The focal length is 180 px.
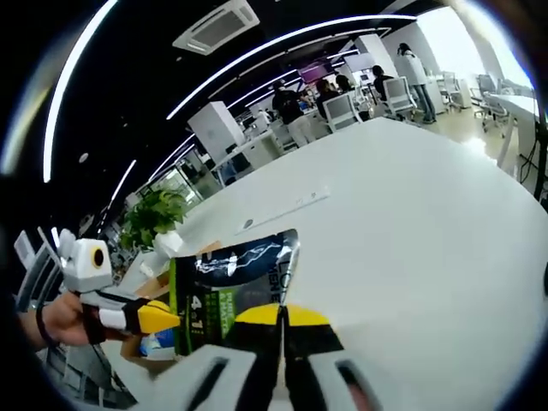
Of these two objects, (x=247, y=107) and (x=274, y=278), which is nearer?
(x=274, y=278)

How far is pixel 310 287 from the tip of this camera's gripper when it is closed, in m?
0.146

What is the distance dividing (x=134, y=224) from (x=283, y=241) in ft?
2.284

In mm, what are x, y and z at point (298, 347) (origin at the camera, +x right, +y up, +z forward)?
(7, -56, 65)

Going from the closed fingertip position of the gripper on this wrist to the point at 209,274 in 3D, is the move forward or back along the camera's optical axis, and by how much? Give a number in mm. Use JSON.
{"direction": "forward", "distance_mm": 31}

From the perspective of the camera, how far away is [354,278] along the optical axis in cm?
23.3

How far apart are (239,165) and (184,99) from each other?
7.366ft

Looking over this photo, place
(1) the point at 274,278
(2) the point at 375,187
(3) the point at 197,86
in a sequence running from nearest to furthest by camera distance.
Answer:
(1) the point at 274,278 < (2) the point at 375,187 < (3) the point at 197,86

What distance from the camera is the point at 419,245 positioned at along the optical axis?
20.6cm

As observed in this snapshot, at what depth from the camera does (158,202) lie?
0.619m

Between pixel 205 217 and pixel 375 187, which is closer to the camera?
pixel 375 187

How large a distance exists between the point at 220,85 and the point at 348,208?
548.4 centimetres

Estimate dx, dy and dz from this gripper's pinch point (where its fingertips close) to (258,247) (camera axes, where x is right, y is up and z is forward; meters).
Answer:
(-0.031, 0.033, 0.022)

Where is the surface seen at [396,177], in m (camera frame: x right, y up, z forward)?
(0.260, 0.096, 0.342)

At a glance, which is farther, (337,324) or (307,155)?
(307,155)

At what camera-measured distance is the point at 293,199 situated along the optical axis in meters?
0.511

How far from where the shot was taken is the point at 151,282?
44.3 centimetres

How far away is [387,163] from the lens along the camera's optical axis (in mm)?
399

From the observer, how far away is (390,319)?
6.27 inches

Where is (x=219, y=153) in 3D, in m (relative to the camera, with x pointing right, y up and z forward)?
(-1.908, 2.047, 5.065)

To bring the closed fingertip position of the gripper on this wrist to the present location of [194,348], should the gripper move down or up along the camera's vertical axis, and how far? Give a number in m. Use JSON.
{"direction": "down", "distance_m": 0.074}

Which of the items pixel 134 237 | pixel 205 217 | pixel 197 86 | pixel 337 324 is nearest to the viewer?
pixel 337 324

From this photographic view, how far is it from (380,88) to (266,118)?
395.3cm

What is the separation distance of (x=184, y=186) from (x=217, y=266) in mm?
6532

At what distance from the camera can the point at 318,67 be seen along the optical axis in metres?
2.219

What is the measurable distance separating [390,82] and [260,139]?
236.6 cm

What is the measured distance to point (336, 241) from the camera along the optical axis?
30.5 centimetres
